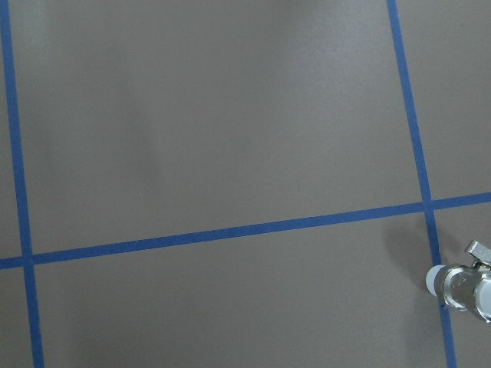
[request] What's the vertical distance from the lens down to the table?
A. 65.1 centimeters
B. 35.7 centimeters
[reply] B
